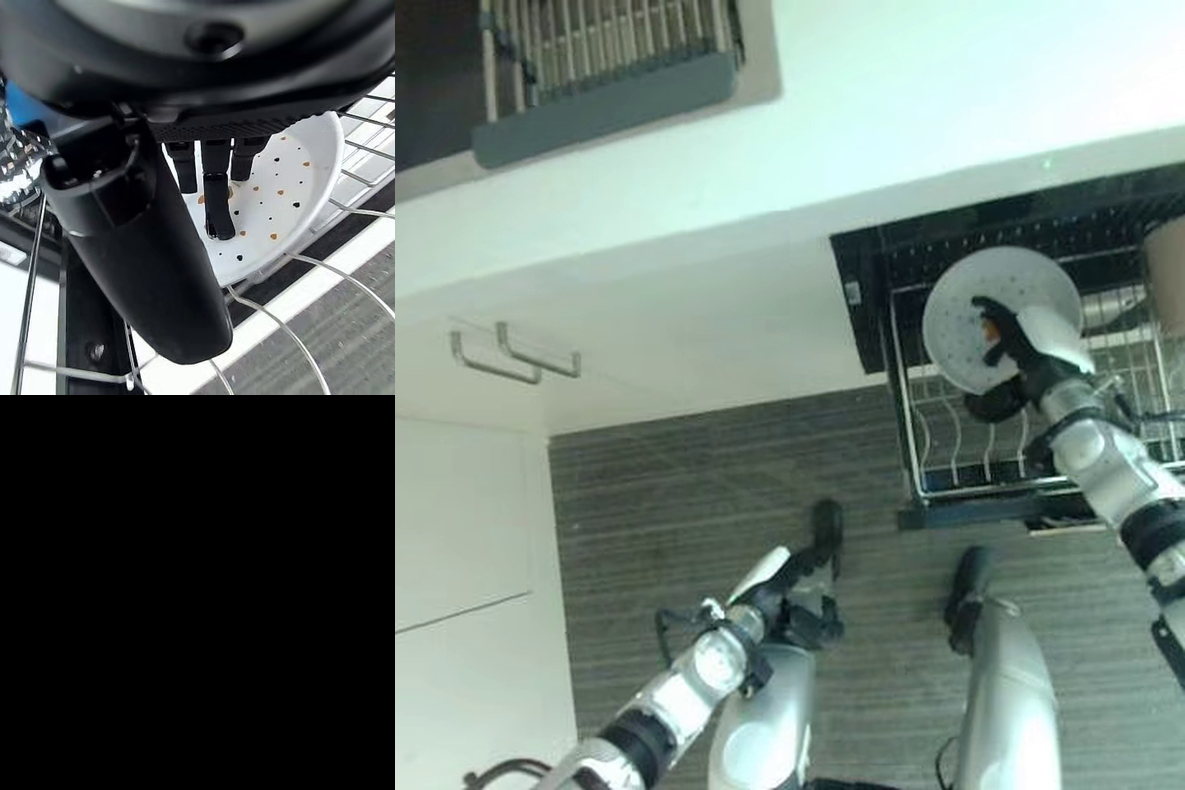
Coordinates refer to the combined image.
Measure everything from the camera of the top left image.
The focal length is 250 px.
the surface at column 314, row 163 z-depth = 186 millimeters.
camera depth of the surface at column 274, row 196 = 190 millimeters.
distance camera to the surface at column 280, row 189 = 191 millimeters.
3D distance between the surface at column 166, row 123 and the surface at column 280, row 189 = 145 millimeters.
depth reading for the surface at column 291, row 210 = 174 millimeters.
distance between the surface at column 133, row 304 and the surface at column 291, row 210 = 132 millimeters.
